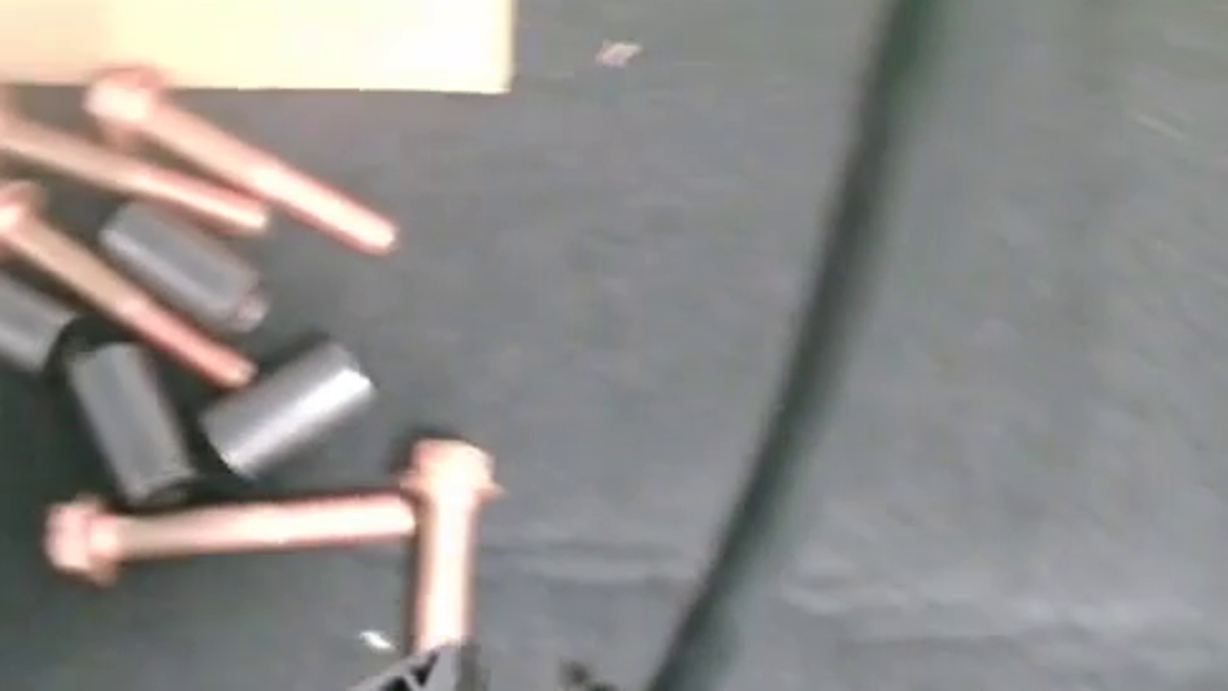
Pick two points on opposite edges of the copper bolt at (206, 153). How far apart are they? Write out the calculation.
True size ≈ 6.2 cm
Edge pixels: (93, 81), (339, 237)
Size in pixels = √((339 − 93)² + (237 − 81)²) = 291 px
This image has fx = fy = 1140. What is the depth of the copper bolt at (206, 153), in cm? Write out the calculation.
Depth = focal length × true size / size in pixels = 1140 × 6.2 / 291 = 24.3 cm
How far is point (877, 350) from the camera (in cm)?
25.2
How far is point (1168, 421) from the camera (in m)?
0.250
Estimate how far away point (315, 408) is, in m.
0.242
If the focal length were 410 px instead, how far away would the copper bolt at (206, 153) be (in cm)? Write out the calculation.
Depth = focal length × true size / size in pixels = 410 × 6.2 / 291 = 8.7 cm
